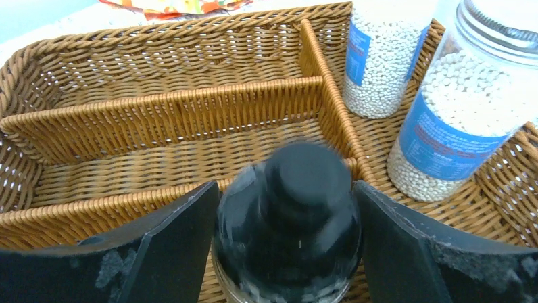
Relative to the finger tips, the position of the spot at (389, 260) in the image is lower.
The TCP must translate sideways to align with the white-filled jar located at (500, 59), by 93 millimeters right.
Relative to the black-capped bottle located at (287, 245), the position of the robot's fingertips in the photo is higher.
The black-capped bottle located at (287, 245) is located 50 millimeters from the end effector's fingertips.
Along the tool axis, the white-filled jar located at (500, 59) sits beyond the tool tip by 29 millimeters.
